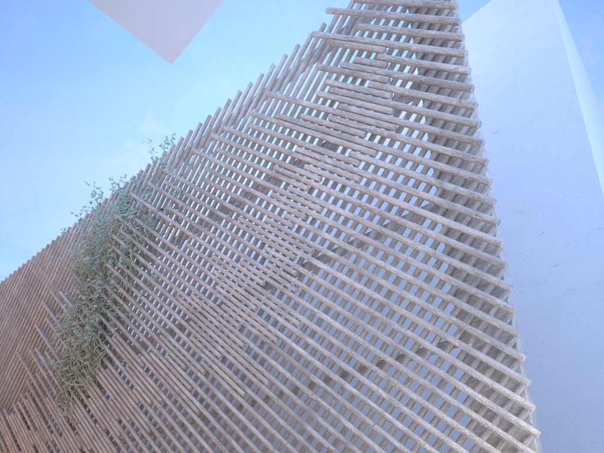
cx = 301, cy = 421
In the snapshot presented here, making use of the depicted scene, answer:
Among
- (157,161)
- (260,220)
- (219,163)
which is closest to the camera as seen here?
(260,220)

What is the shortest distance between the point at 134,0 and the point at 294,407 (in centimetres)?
259

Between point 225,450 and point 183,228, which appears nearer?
point 225,450

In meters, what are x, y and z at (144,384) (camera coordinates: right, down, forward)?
(-1.21, -0.29, 3.72)

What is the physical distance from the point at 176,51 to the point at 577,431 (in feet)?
11.4

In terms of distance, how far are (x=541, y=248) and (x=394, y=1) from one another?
1697 mm

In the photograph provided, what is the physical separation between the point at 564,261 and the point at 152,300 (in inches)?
117

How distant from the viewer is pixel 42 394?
466 cm

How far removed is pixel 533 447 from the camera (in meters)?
2.06

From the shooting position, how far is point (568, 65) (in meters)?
3.14

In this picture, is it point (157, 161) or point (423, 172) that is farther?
point (157, 161)

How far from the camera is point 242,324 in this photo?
3.15 m

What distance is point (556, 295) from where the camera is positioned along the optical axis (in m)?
2.98

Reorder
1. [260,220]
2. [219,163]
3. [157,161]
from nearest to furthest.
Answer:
1. [260,220]
2. [219,163]
3. [157,161]

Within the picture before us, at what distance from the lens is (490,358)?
7.05ft

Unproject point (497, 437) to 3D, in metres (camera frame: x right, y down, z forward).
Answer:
(0.87, 0.07, 2.16)

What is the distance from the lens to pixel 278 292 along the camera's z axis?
15.7 feet

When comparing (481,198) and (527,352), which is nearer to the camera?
(481,198)

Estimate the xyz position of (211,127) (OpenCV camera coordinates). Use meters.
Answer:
(-0.72, -2.35, 3.87)

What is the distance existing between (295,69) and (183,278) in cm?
164

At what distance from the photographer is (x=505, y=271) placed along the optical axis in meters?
2.25

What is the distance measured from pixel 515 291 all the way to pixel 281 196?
1.64 meters

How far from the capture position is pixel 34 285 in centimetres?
540
